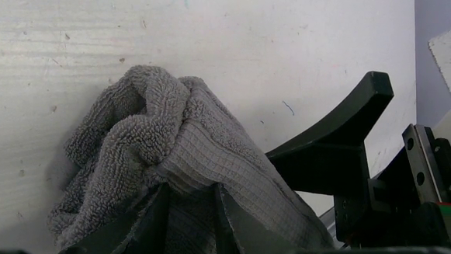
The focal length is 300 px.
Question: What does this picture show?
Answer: A crumpled grey towel lies on a whitish surface, with black gripper fingers at the bottom edge and more black hardware on the right.

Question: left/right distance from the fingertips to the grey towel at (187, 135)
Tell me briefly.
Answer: Should be 0.001 meters left.

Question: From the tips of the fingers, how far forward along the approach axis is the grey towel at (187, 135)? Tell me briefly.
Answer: About 0.012 meters.

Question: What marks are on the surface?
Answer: It has small dark specks and a few short blue marks.

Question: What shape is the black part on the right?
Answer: It is an angular, branching shape with an arm that slants up to a blunt end.

